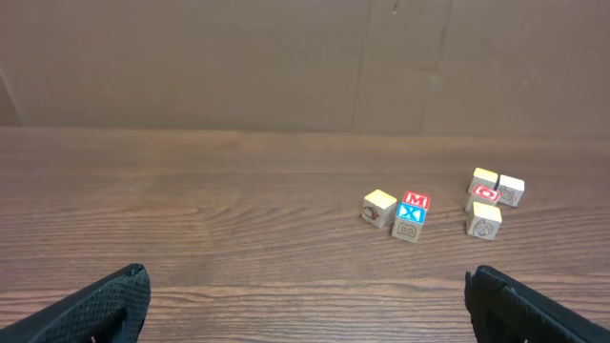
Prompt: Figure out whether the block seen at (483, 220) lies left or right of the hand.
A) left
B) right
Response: B) right

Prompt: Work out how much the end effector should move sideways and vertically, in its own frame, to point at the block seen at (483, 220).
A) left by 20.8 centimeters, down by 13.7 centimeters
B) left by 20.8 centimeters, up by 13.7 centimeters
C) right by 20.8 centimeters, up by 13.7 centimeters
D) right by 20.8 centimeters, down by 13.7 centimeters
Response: D) right by 20.8 centimeters, down by 13.7 centimeters

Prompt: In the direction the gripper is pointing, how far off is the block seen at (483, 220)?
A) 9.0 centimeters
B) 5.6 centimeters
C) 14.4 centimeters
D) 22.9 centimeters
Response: D) 22.9 centimeters

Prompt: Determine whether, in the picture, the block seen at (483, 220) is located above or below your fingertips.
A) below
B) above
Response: B) above

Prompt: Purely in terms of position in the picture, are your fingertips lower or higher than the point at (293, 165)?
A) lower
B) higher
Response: A) lower

